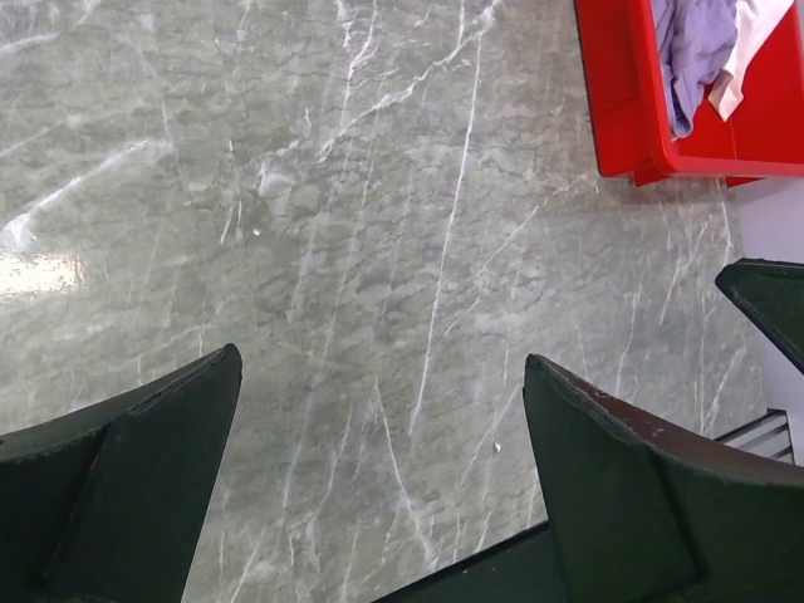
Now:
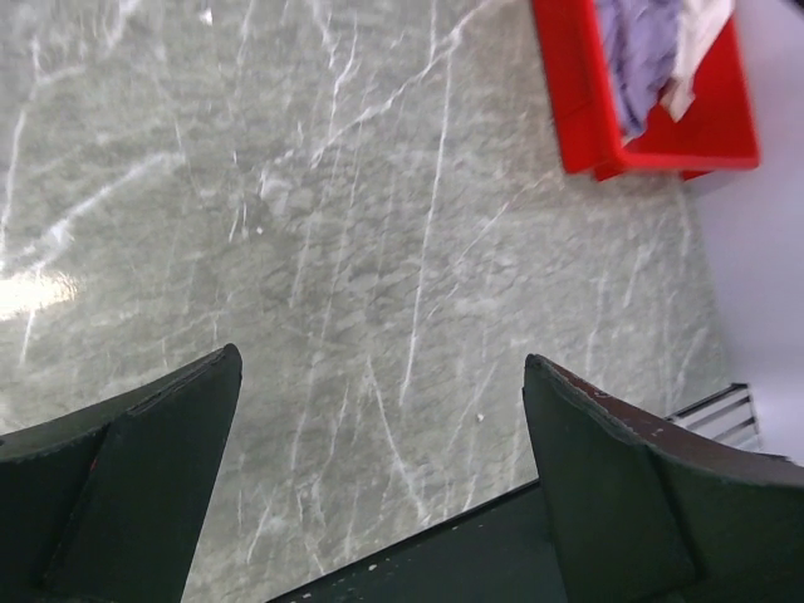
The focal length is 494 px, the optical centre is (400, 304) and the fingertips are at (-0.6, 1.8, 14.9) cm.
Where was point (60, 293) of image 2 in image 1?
[17, 302]
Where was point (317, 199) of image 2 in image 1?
[324, 197]
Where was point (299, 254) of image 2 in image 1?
[301, 260]
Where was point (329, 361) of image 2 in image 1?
[331, 384]
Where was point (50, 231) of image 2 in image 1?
[8, 228]
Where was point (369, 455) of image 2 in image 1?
[373, 490]
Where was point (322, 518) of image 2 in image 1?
[316, 562]
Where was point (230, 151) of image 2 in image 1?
[225, 139]
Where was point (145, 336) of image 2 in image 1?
[117, 352]
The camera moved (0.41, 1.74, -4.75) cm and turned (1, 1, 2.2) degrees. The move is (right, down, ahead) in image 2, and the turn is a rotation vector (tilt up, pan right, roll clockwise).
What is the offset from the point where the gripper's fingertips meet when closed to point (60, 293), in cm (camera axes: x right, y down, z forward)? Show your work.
In image 1: (17, 302)
Lens distortion: small
With the camera's turn undone = (17, 302) rotated by (-1, -1, -2.2) degrees = (3, 326)
Parallax in x = 3 − 60 = -57 px
Pixels from centre = 3 − 400 = -397 px
Depth = (focal length × move right − pixels from centre × move ahead) ÷ parallax = (494 × 0.41 − (-397) × (-4.75)) ÷ (-57) = (202.54 − 1885.75) ÷ (-57) = -1683.21 ÷ (-57) = 29.5 cm
Right of the camera ≈ -20.5 cm
Down from the camera ≈ -0.7 cm
Offset = (right, down, depth) − fingertips = (-20.5, -0.7, 29.5) − (-0.6, 1.8, 14.9) = (-19.9, -2.5, 14.6) cm
Is that point where the fingertips would close? no
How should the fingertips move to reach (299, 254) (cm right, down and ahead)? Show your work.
In image 1: (301, 260)
Lens distortion: small
With the camera's turn undone = (301, 260) rotated by (-1, -1, -2.2) degrees = (291, 273)
Parallax in y = 273 − 254 = 19 px
Pixels from centre = 273 − 304 = -31 px
Depth = (focal length × move down − pixels from centre × move ahead) ÷ parallax = (494 × 1.74 − (-31) × (-4.75)) ÷ 19 = (859.56 − 147.25) ÷ 19 = 712.31 ÷ 19 = 37.5 cm
Right of the camera = (x − centre x) × depth ÷ focal length = (299 − 400) × 37.5 ÷ 494 = -7.7 cm
Down from the camera = (y − centre y) × depth ÷ focal length = (254 − 304) × 37.5 ÷ 494 = -3.8 cm
Offset = (right, down, depth) − fingertips = (-7.7, -3.8, 37.5) − (-0.6, 1.8, 14.9) = (-7.1, -5.6, 22.6) cm
Is that point where the fingertips would close? no
